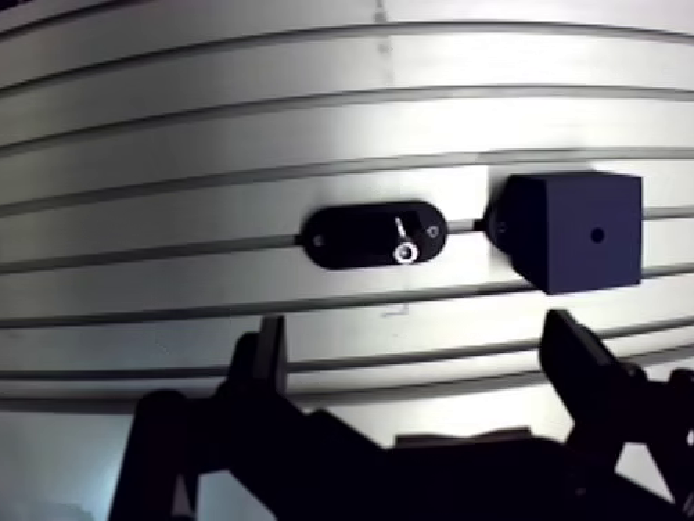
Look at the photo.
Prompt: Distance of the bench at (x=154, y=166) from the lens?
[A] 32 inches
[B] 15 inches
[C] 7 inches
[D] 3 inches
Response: [B] 15 inches

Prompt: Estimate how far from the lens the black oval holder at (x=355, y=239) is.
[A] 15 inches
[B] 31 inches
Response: [A] 15 inches

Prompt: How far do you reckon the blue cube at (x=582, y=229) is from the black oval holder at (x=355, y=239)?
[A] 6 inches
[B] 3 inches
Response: [A] 6 inches

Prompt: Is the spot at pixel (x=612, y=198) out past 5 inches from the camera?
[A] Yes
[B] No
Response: [A] Yes

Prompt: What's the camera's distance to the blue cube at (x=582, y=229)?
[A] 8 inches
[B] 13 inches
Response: [B] 13 inches

